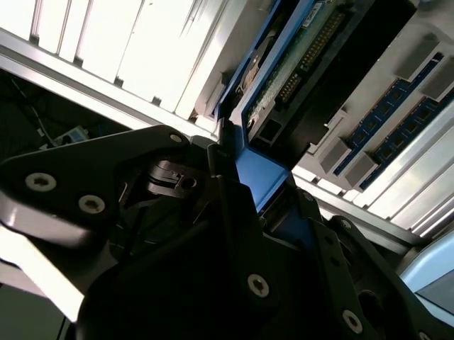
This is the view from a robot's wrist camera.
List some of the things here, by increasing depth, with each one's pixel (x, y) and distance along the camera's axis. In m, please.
blue RAM module: [401, 89], 0.251 m
blue RAM module: [428, 108], 0.260 m

